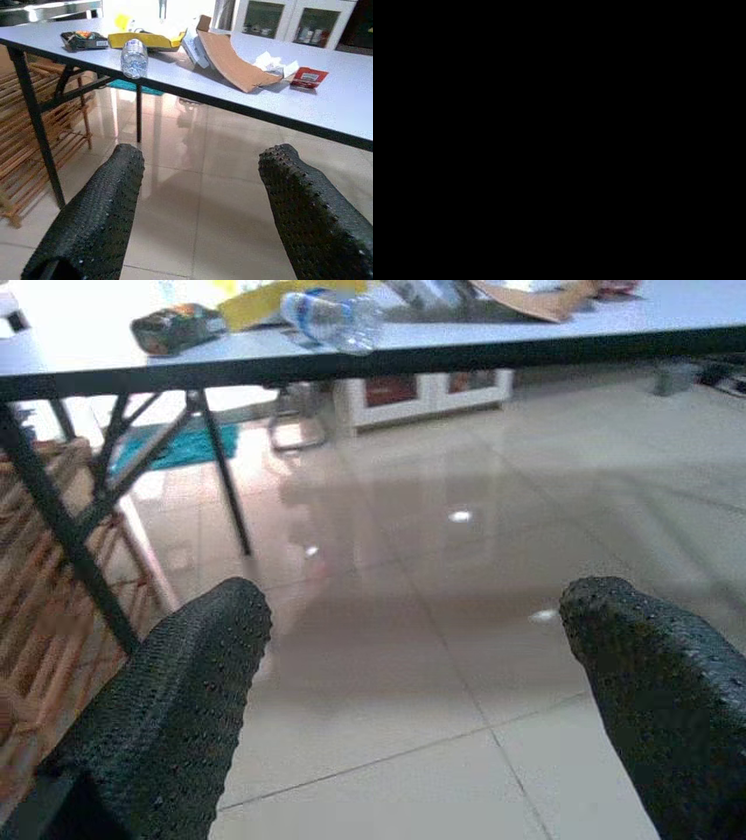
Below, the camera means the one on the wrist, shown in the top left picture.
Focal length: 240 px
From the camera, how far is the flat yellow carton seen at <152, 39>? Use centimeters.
50 centimeters.
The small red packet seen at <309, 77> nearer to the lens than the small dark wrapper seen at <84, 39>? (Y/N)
Y.
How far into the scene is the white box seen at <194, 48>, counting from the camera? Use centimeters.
44 centimeters.
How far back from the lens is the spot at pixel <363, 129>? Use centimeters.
34 centimeters.
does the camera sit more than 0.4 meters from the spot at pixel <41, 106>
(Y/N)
Y.
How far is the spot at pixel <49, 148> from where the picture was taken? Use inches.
32 inches.
